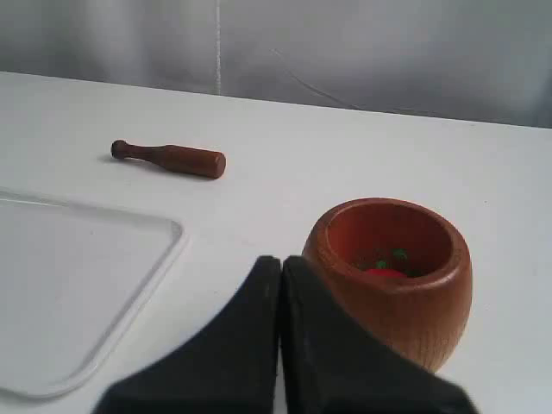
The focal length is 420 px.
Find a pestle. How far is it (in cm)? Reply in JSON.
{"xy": [169, 158], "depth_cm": 51.3}
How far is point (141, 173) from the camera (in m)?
0.520
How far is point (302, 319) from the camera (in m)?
0.082
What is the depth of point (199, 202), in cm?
47.0
